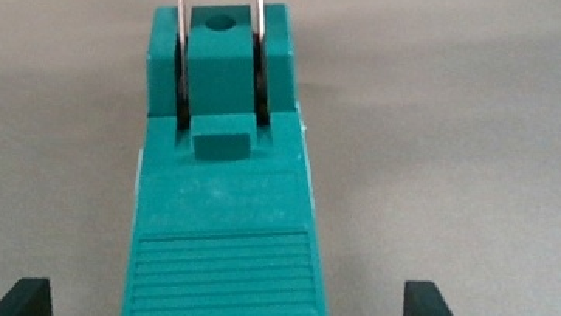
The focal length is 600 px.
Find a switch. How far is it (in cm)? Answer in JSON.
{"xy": [223, 285], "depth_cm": 12.7}
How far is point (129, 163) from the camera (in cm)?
19.8
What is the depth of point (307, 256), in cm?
13.2
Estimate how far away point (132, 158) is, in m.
0.200
